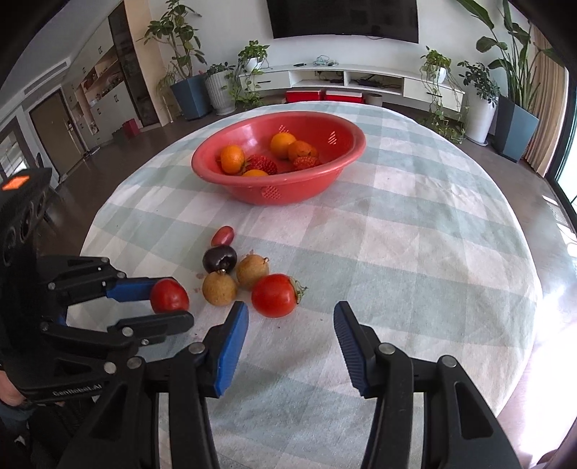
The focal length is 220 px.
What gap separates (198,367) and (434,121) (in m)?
1.997

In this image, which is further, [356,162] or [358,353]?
[356,162]

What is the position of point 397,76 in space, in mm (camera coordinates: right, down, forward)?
(856, -1380, 1187)

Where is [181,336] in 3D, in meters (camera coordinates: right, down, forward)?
(-0.089, 0.070, 0.157)

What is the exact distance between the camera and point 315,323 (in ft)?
0.505

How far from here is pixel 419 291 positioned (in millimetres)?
155

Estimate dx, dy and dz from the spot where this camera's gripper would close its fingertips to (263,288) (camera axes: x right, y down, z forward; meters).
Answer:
(-0.019, -0.011, 0.020)

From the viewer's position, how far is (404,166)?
0.853 feet

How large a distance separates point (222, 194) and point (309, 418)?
25.2cm

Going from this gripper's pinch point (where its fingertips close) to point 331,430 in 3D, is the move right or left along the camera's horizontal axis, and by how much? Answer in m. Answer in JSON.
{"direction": "right", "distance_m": 0.026}

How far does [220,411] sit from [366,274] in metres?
0.152

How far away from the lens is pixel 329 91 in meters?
1.625

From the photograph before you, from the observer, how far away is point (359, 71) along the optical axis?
1293mm

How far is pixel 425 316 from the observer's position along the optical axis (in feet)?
0.465

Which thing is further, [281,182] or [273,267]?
[273,267]

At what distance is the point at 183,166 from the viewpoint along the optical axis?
328 mm

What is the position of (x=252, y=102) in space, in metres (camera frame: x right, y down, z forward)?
(-0.351, -1.432, 1.774)

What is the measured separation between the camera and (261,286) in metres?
0.150

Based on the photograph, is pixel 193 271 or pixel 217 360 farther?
pixel 193 271

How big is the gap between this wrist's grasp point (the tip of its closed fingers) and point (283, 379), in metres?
0.050

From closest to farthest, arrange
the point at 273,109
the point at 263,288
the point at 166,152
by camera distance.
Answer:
1. the point at 263,288
2. the point at 166,152
3. the point at 273,109

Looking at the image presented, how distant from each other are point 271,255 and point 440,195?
21.5cm

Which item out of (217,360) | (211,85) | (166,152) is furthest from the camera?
(211,85)

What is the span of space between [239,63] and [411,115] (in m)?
1.699

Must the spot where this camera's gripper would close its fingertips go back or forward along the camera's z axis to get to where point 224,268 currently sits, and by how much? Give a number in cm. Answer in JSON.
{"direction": "forward", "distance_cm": 4.7}

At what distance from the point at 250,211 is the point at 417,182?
20.9 centimetres

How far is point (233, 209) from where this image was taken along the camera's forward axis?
241 millimetres
